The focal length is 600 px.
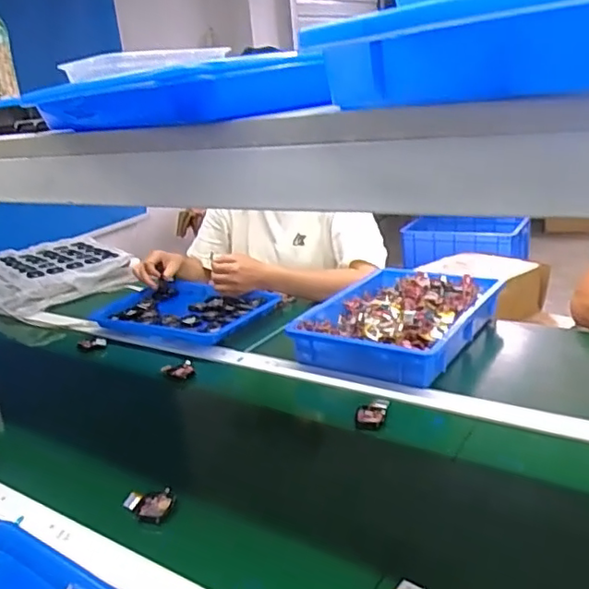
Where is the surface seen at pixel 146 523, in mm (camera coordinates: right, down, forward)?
(-160, 247, 635)

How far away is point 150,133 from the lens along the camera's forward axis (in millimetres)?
408

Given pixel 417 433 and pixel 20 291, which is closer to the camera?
pixel 417 433

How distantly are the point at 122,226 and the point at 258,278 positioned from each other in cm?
132.2

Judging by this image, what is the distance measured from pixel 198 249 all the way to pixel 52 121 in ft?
3.158

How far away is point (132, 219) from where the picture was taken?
93.88 inches

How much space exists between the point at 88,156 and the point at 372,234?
85.2cm

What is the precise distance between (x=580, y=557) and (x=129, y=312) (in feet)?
2.934

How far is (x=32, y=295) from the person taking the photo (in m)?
1.240

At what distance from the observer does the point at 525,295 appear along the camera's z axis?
8.092ft

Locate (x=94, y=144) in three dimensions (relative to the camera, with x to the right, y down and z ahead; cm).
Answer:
(-14.8, -11.1, 43.3)

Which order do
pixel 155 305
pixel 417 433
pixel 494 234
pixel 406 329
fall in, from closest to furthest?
1. pixel 417 433
2. pixel 406 329
3. pixel 155 305
4. pixel 494 234

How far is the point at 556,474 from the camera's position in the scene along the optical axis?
69.5 cm

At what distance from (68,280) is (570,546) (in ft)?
3.577

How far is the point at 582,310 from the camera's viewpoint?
3.224ft

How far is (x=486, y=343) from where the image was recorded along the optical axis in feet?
3.410

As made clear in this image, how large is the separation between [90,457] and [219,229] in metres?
0.677

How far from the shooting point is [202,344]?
0.996 m

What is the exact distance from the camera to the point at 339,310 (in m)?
1.056

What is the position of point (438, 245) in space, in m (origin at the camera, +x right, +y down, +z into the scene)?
(0.647, -0.226, 2.820)

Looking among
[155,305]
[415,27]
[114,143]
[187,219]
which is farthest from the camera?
[187,219]

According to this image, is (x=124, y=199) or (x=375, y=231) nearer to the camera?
(x=124, y=199)

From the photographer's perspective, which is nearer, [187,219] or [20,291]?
[20,291]
